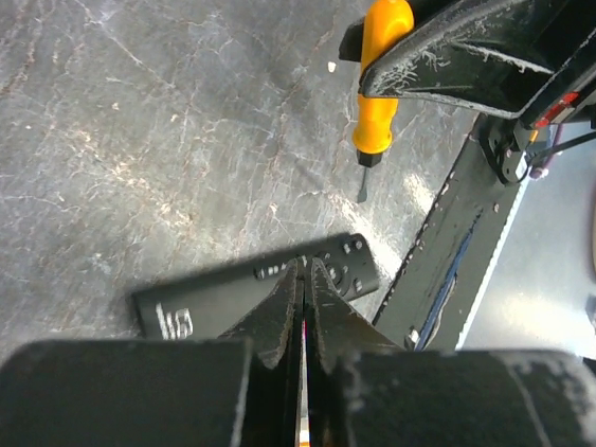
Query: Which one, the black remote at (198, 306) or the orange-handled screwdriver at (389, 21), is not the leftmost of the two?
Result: the orange-handled screwdriver
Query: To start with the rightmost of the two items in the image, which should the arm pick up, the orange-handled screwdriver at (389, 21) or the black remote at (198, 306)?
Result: the orange-handled screwdriver
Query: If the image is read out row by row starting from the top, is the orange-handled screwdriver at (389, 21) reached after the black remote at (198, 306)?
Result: no
